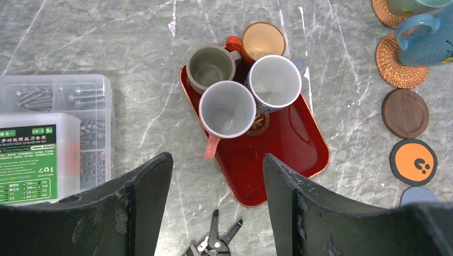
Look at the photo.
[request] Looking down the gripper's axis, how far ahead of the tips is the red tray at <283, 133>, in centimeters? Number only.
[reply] 15
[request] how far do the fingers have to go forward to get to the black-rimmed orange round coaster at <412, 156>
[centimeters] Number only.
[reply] 14
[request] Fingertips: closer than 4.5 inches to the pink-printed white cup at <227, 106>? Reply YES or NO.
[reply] NO
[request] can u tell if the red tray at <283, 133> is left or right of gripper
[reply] right
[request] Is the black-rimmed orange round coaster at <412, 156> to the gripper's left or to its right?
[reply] right
